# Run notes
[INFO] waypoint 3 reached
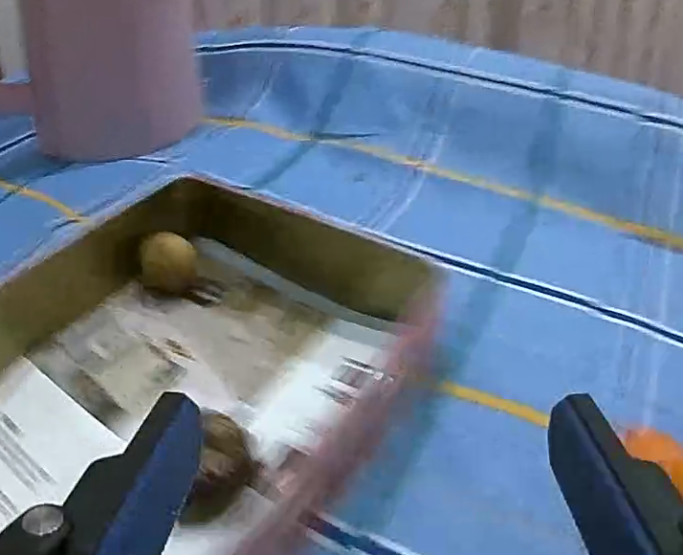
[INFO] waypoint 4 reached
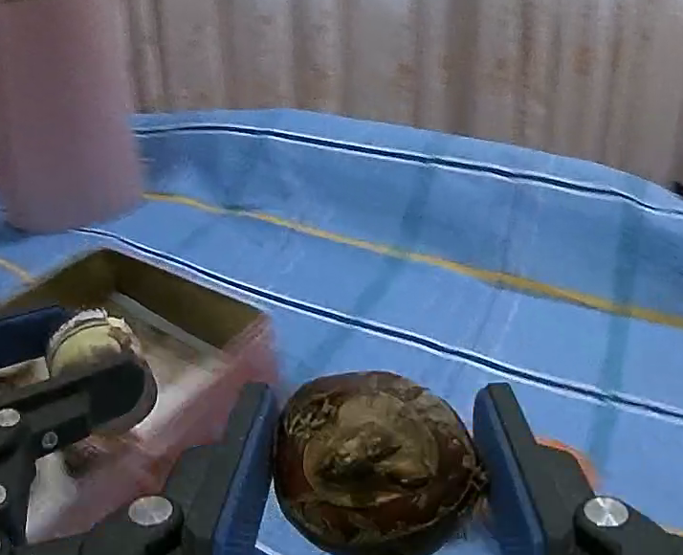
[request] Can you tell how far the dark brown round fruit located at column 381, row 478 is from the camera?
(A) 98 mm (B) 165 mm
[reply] (A) 98 mm
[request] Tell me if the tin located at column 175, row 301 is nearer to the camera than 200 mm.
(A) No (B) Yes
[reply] (A) No
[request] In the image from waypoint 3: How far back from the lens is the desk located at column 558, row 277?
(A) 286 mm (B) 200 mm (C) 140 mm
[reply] (A) 286 mm
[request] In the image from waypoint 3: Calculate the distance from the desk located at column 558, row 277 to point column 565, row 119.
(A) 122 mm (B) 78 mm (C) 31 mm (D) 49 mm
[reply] (A) 122 mm
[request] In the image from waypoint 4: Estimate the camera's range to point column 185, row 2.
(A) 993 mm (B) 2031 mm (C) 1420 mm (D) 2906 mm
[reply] (A) 993 mm
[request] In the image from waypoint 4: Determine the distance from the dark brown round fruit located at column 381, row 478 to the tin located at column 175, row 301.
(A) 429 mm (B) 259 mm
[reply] (B) 259 mm
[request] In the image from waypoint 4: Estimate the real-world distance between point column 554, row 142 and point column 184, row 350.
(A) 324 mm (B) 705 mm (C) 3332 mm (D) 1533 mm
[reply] (D) 1533 mm
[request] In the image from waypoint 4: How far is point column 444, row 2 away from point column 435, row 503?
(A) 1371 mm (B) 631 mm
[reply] (A) 1371 mm
